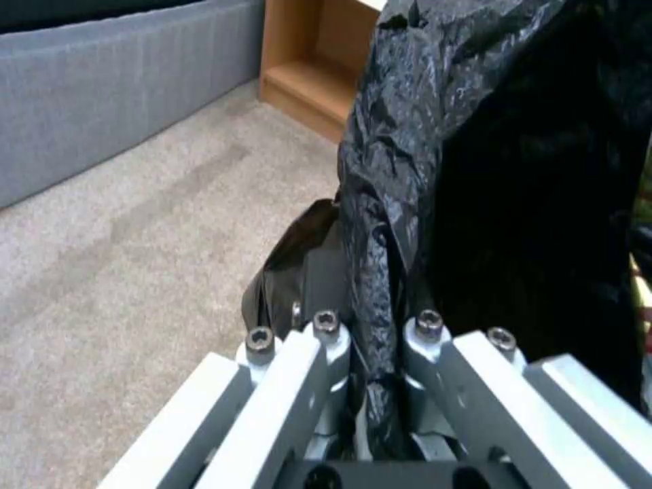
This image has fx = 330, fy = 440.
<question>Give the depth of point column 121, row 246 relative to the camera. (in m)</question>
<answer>0.540</answer>
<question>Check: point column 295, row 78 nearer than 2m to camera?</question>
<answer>yes</answer>
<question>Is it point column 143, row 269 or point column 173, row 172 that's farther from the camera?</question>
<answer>point column 173, row 172</answer>
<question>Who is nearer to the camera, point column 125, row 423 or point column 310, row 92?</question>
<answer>point column 125, row 423</answer>
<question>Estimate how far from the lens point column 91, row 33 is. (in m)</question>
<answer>0.558</answer>
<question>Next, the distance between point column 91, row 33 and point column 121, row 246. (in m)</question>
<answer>0.280</answer>
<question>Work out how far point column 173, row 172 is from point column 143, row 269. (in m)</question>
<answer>0.210</answer>
